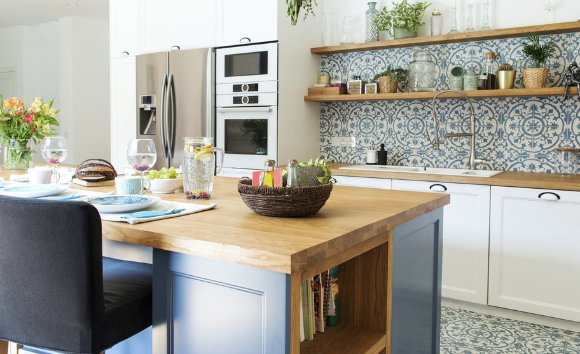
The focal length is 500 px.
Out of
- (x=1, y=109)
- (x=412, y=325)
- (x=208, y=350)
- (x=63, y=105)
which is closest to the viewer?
(x=208, y=350)

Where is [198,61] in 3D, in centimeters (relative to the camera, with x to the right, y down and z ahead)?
(-72, -90, 392)

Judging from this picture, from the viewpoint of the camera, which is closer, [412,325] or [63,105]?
[412,325]

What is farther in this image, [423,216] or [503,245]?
[503,245]

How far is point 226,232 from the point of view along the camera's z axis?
126 cm

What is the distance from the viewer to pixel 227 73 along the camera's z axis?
12.6 ft

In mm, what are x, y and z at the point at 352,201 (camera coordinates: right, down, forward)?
(224, 87, 1836)

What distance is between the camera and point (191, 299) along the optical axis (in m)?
1.28

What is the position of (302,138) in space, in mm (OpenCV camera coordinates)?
(96, -303, 3937)

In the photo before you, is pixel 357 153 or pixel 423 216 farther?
pixel 357 153

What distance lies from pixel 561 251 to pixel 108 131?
629 cm

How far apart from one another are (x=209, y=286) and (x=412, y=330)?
0.95 meters

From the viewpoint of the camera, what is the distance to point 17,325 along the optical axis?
128 cm

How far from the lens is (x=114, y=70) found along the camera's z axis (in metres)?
4.56

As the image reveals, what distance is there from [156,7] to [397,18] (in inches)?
79.5

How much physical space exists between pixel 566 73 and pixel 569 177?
26.1 inches

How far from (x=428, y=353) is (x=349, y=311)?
55 centimetres

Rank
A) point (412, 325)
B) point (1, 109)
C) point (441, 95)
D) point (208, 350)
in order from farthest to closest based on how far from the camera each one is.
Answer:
point (441, 95)
point (1, 109)
point (412, 325)
point (208, 350)

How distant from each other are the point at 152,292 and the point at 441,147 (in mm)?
2752

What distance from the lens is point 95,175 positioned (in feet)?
7.16

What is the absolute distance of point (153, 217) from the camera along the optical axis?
1416 millimetres

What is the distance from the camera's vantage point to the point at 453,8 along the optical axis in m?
3.53

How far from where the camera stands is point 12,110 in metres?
2.58
